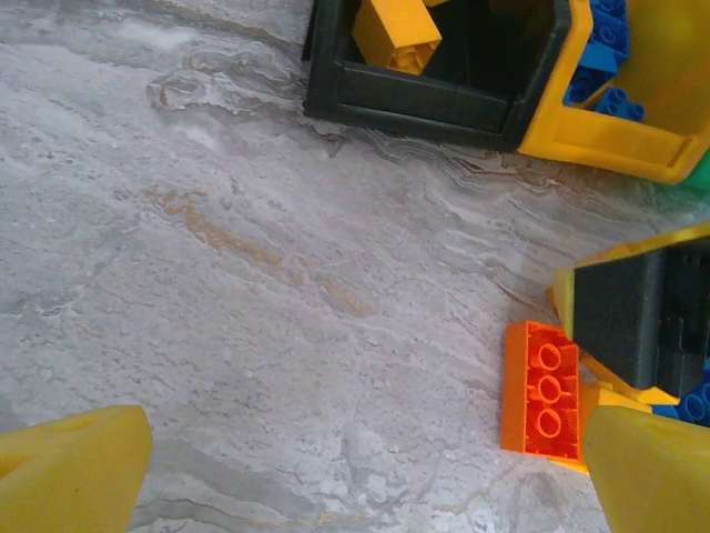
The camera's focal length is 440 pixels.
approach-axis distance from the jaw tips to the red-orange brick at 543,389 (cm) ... 10.4
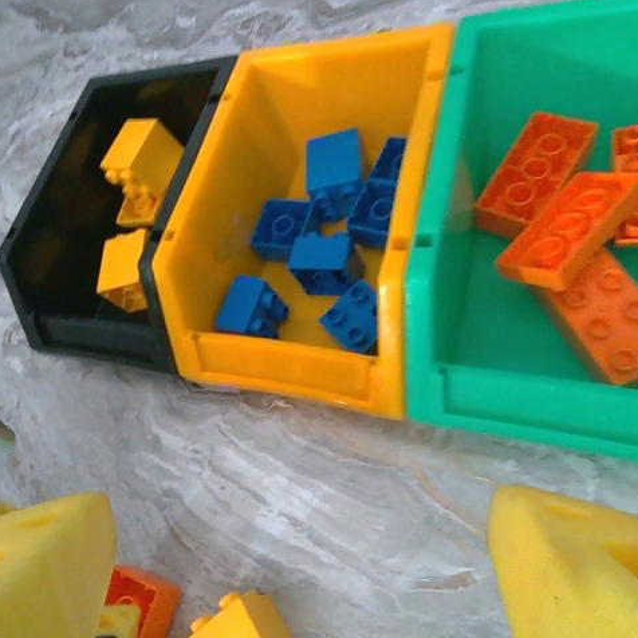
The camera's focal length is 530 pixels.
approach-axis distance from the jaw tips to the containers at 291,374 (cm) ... 13.9
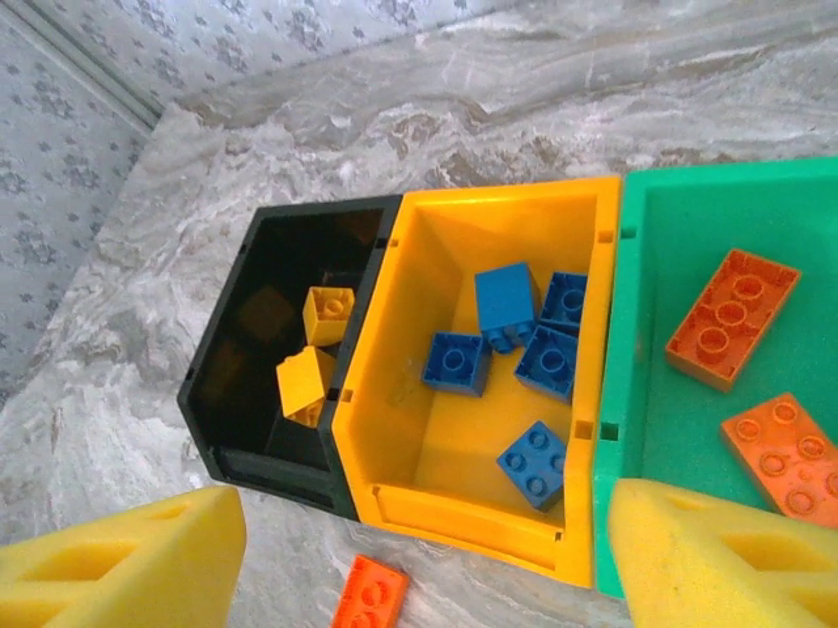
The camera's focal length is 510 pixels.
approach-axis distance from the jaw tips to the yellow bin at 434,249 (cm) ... 22.5
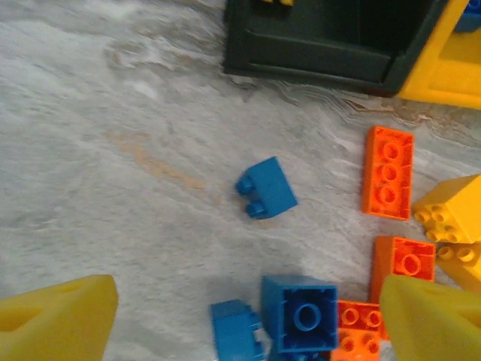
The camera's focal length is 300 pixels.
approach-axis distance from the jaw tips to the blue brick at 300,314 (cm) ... 4.3
